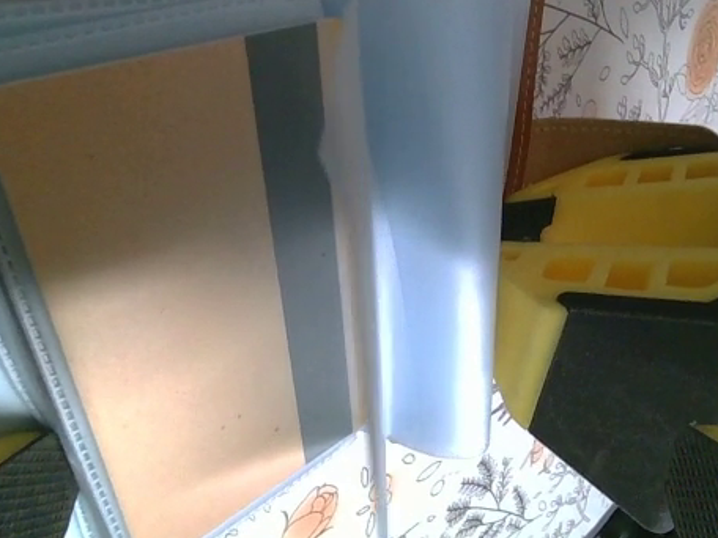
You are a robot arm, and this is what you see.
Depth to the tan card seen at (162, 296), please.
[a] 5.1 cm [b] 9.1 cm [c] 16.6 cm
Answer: [b]
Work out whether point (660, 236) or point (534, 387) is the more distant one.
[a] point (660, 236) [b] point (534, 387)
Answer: [a]
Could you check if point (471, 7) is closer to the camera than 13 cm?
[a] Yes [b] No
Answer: [a]
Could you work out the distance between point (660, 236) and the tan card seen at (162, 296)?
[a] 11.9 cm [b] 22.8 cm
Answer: [a]
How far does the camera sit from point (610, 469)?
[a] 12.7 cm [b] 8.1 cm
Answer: [a]
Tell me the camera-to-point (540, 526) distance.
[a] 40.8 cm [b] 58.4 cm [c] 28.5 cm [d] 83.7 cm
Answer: [c]
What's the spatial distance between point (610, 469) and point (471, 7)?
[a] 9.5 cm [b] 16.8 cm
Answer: [a]
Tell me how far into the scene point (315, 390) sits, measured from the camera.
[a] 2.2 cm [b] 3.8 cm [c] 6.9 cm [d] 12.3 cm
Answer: [d]
